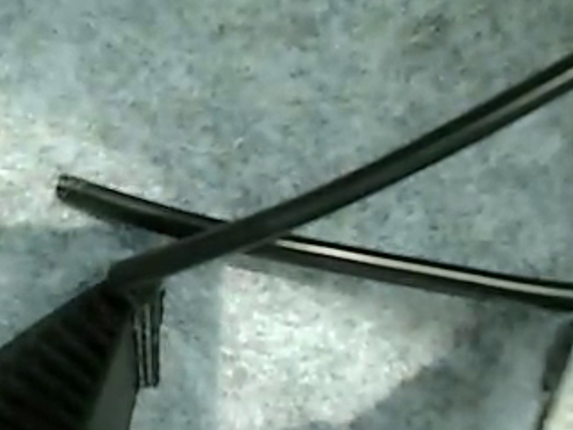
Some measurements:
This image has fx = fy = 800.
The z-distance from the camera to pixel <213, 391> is 129 mm.
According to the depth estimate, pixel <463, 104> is 127 mm from the camera.
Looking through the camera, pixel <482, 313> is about 134 mm away.
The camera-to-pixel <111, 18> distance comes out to 112 mm.
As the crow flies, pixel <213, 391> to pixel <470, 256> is 46 mm.
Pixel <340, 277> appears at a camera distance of 128 mm.
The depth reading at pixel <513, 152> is 129 mm.
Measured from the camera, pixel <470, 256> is 132 mm away.
